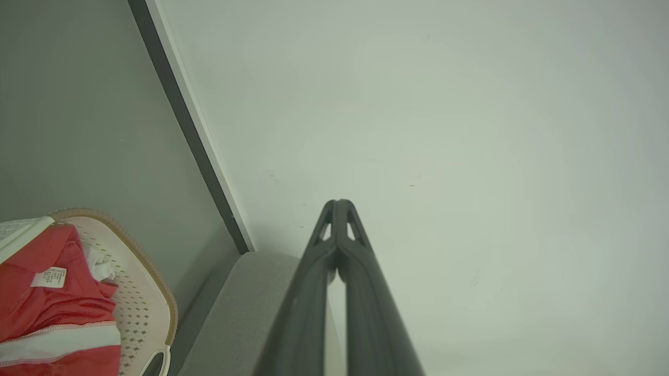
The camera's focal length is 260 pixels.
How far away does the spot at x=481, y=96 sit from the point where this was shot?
0.539 m.
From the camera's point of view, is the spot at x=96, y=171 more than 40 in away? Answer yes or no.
No.
